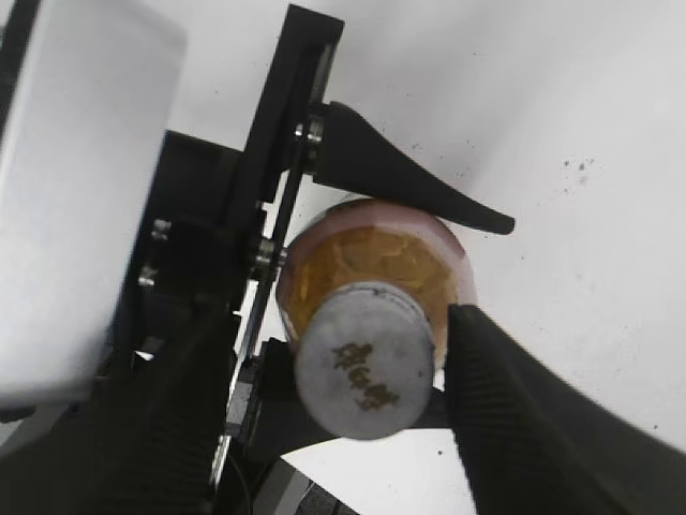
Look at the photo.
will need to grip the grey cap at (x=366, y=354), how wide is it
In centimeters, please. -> Maybe 3.0 centimeters.
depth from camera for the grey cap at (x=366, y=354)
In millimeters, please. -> Close to 114 millimeters.
